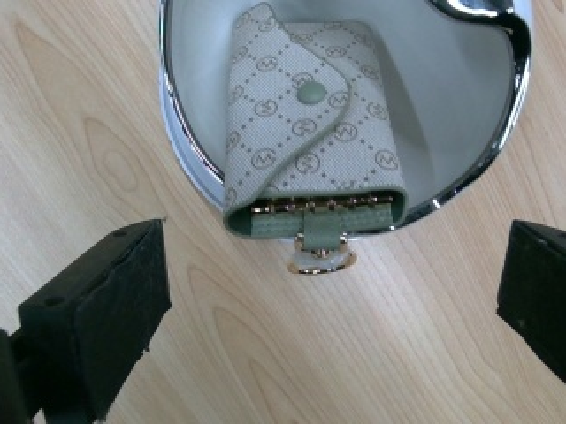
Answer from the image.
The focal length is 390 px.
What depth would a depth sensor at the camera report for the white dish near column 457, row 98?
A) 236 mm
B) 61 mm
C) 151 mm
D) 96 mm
C)
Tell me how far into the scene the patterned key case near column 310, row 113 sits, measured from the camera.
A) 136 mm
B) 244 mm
A)
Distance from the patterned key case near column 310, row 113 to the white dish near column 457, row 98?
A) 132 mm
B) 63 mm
B)
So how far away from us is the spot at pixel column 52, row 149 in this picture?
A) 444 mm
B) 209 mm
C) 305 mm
B)
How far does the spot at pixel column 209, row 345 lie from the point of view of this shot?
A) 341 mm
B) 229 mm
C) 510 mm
B)
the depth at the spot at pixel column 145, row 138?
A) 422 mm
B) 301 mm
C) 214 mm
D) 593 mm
C)
